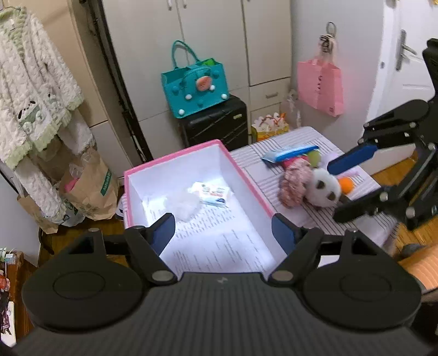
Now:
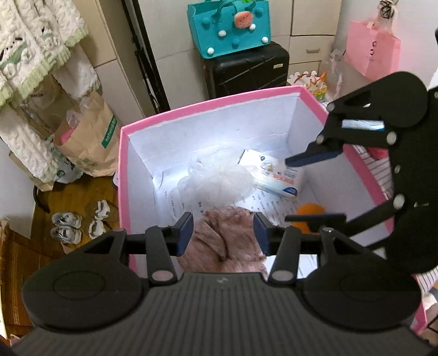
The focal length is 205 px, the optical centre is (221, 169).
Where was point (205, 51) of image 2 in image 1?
[177, 112]
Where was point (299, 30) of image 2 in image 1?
[256, 80]
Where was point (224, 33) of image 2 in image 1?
[189, 96]
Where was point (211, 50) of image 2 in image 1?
[182, 111]
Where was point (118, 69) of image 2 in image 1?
[110, 129]
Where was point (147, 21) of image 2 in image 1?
[130, 89]
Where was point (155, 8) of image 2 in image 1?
[136, 78]
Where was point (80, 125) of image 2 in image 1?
[82, 176]
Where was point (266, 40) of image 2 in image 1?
[225, 96]
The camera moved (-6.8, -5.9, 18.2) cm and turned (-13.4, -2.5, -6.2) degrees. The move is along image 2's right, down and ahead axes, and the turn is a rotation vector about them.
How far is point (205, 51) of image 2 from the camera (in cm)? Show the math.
Match in image 1: (177, 112)
Lens distortion: too large to triangulate
Estimated depth ≈ 66.5 cm
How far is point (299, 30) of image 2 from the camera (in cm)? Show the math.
Match in image 1: (256, 80)
Lens distortion: too large to triangulate
Estimated depth ≈ 84.1 cm
